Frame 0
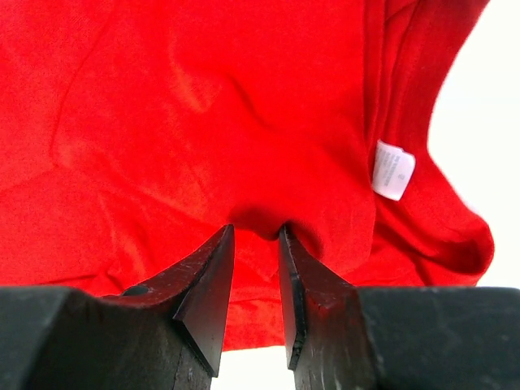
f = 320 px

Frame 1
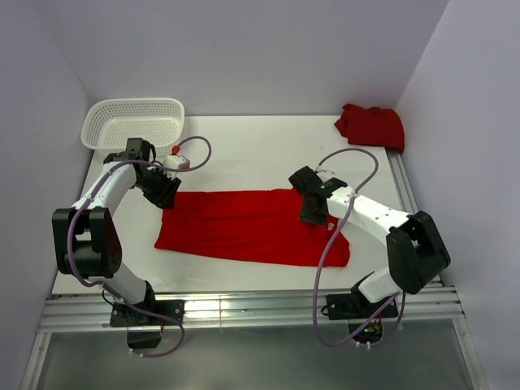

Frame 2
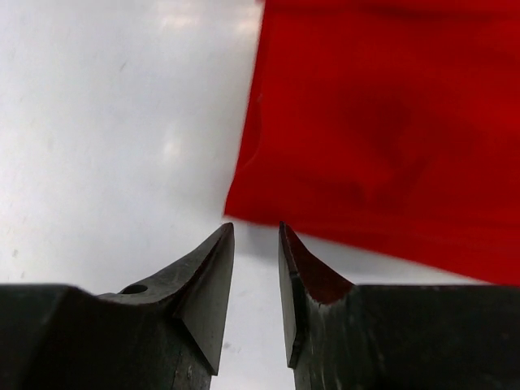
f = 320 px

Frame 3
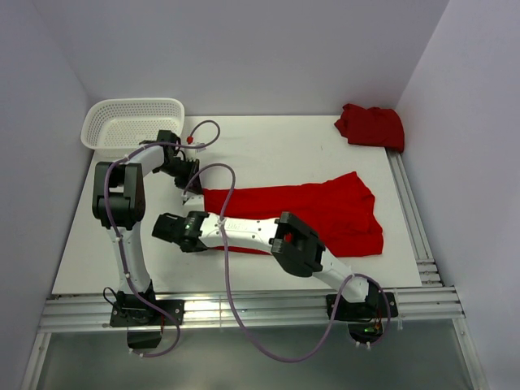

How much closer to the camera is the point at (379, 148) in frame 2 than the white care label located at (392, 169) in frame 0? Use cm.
2.7 cm
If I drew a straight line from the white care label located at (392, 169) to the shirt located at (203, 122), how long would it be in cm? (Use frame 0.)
about 10.1 cm
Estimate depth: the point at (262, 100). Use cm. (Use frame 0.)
about 15.7 cm
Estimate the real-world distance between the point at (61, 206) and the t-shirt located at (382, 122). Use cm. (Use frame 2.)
about 17.2 cm
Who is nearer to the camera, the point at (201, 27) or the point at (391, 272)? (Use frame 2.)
the point at (201, 27)
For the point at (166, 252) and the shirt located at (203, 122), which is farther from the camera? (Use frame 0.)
the point at (166, 252)
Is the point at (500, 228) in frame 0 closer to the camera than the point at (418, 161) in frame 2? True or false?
false
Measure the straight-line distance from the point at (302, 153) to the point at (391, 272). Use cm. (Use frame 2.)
about 8.2 cm
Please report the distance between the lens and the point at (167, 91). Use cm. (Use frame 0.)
about 15.8 cm
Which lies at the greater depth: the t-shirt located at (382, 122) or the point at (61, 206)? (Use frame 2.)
the point at (61, 206)
